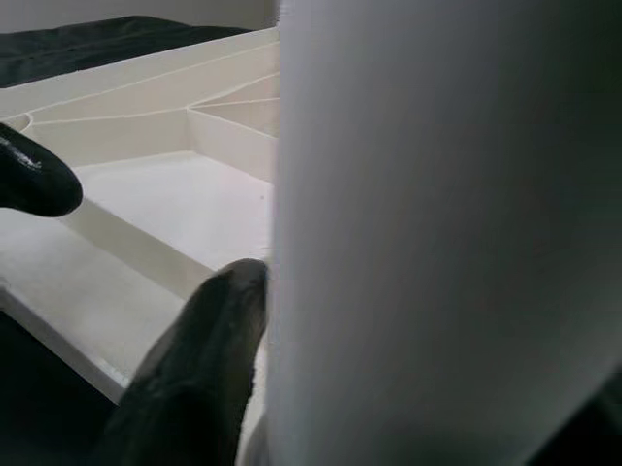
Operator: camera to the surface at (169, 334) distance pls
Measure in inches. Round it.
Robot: 3
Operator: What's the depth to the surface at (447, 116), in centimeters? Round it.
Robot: 4
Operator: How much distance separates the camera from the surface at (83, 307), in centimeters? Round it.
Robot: 15
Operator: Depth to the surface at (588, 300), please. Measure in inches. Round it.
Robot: 3
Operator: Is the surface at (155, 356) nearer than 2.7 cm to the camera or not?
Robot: nope
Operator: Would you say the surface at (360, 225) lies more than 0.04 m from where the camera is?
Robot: yep
